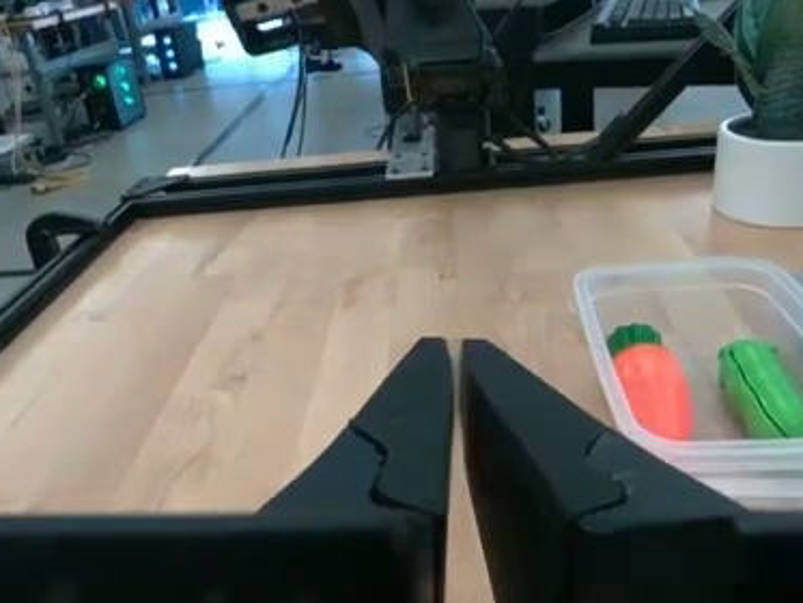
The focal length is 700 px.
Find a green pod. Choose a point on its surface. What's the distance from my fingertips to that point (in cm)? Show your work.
Where the fingertips would meet: pixel (460, 376), depth ≈ 11.0 cm
Green pod: pixel (765, 399), depth ≈ 33.8 cm
Forward = object depth − fingertip depth = 33.8 − 11.0 = 22.8 cm
Right of the fingertips ≈ 17.0 cm
Down from the fingertips ≈ 5.2 cm
Distance = √(forward² + right² + down²) = √(22.8² + 17.0² + 5.2²) = 28.9 cm
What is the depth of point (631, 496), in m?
0.061
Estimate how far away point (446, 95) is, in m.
0.701
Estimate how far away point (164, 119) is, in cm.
498.3
